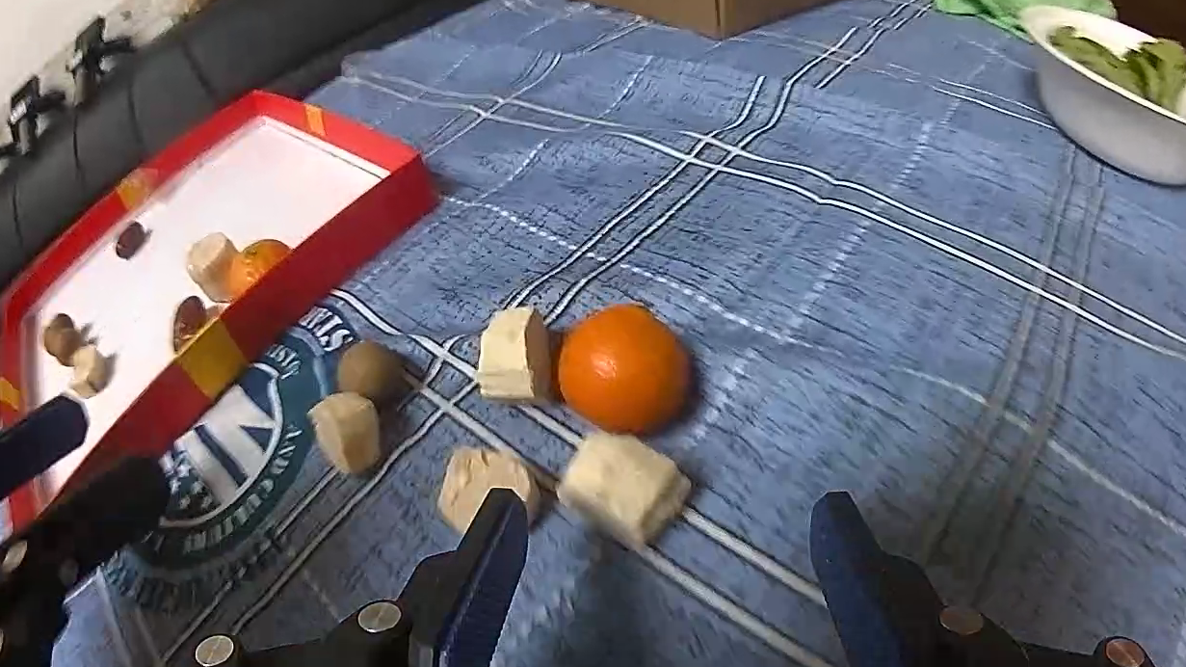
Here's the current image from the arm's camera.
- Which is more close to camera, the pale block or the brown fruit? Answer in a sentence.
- For the pale block versus the brown fruit, closer to the camera is the pale block.
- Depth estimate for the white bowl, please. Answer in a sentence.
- The white bowl has a depth from the camera of 198 mm.
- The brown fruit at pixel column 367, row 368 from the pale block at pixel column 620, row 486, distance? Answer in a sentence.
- A string stretched from the brown fruit to the pale block would measure 95 mm.
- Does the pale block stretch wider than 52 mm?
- no
